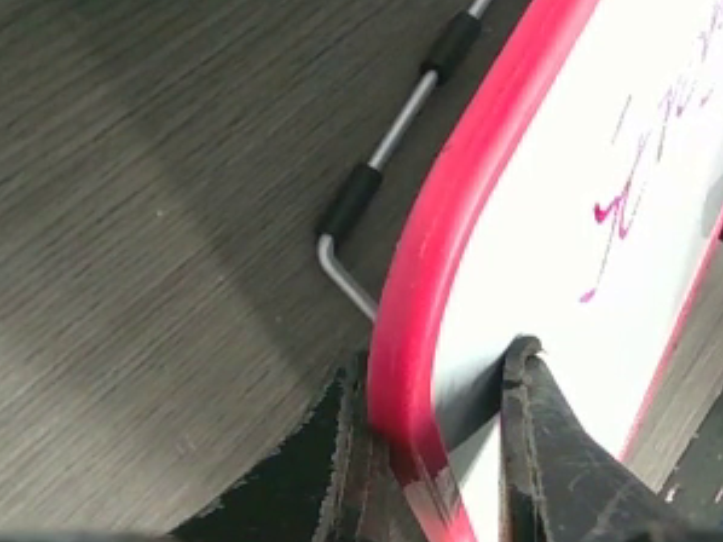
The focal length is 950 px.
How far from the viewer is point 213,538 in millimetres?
78

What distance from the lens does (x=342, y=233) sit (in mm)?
291

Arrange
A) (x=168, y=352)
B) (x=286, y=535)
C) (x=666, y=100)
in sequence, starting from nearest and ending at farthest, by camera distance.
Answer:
(x=286, y=535) < (x=666, y=100) < (x=168, y=352)

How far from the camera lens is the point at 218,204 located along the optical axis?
10.44 inches

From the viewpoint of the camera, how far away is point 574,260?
0.160 metres

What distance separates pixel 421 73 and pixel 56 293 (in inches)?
5.46

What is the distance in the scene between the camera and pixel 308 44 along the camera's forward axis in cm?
28.2

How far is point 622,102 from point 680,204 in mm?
104

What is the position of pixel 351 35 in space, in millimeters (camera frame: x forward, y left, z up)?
(292, 3, 72)

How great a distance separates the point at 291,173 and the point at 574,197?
5.74 inches

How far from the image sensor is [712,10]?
0.188 meters

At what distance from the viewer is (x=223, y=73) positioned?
263 millimetres

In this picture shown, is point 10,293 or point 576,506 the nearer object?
point 576,506

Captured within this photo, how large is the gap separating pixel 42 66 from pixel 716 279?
13.58 inches

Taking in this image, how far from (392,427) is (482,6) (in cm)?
24.4

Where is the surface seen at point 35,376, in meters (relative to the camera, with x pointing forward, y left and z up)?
(0.235, 0.077, -0.025)

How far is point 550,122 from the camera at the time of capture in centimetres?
12.0

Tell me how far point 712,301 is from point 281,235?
267mm

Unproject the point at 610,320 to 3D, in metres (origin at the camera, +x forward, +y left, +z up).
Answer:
(0.205, -0.055, -0.011)

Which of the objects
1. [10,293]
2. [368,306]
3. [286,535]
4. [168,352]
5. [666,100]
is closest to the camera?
[286,535]

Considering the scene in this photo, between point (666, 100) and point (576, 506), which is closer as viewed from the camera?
point (576, 506)

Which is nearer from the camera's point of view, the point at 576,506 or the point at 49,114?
the point at 576,506

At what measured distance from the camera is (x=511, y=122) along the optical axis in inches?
4.28
